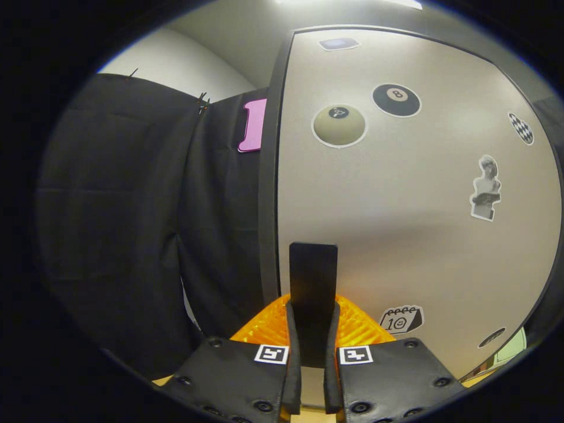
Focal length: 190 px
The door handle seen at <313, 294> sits 10.9cm from the camera.
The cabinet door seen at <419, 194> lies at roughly 11.5cm from the camera.
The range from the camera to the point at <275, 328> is 8.7cm.
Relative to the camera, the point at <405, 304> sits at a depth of 11.6cm.
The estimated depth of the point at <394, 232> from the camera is 12.2cm.
